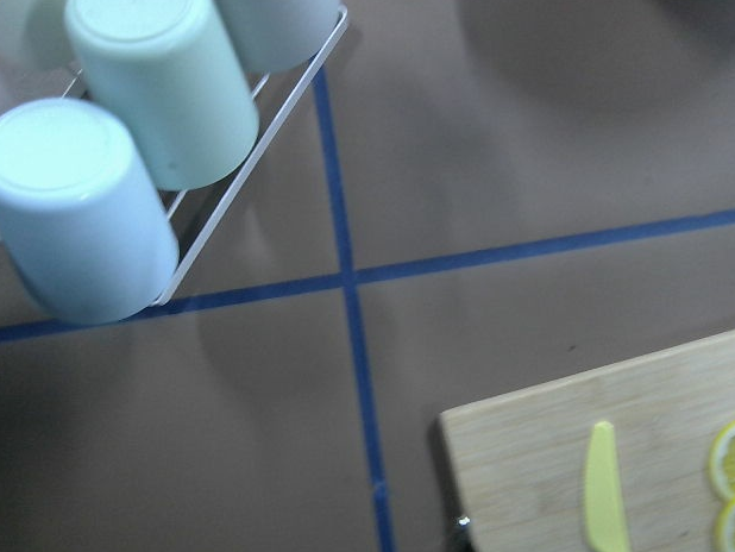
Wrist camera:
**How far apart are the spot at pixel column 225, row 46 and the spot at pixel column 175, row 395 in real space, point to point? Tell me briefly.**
Roughly 21.8 cm.

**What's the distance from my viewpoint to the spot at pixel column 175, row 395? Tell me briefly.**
The depth is 35.8 cm.

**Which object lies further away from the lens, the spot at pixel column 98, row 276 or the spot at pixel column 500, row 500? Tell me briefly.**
The spot at pixel column 500, row 500.

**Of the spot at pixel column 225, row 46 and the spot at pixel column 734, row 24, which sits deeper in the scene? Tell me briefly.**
Farther: the spot at pixel column 734, row 24

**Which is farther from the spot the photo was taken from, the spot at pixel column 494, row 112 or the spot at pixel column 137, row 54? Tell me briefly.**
Probably the spot at pixel column 494, row 112.

